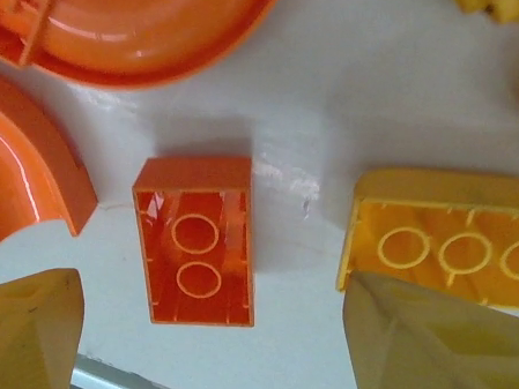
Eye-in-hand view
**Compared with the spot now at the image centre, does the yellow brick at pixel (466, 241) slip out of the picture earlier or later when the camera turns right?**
later

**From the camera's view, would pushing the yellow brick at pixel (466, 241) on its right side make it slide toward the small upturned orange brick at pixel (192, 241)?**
yes

